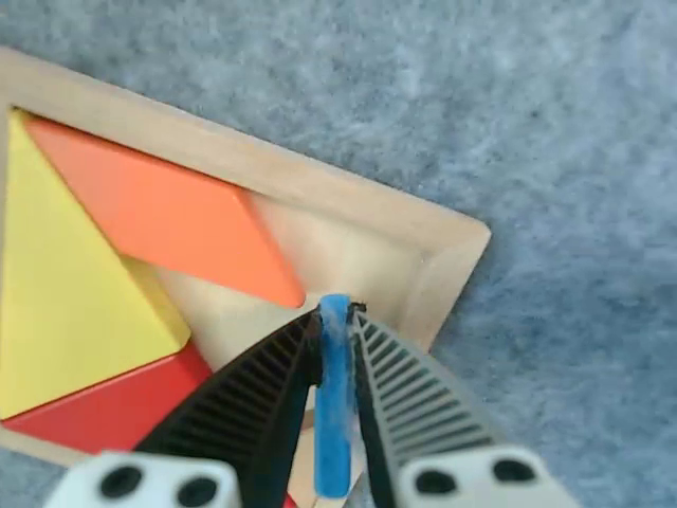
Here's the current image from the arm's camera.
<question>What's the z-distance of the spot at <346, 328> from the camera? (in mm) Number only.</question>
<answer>127</answer>
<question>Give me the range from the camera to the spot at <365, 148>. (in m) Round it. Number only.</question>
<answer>0.11</answer>
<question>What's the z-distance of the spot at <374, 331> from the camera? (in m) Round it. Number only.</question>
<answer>0.12</answer>
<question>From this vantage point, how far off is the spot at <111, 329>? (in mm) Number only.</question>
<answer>132</answer>
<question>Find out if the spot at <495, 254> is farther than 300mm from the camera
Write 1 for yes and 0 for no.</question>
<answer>0</answer>
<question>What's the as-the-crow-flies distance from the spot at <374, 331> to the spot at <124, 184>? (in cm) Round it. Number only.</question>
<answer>7</answer>
